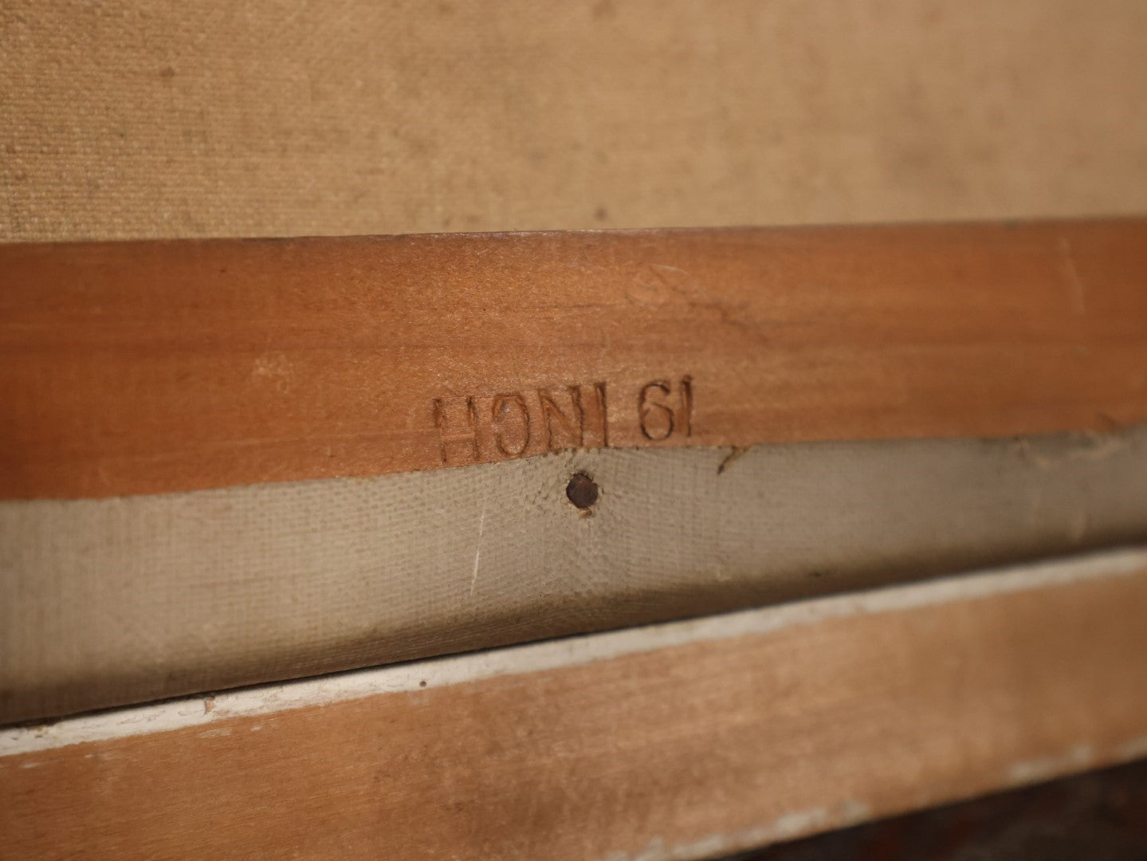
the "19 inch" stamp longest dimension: 3.2 cm
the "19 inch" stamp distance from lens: 15.2 cm
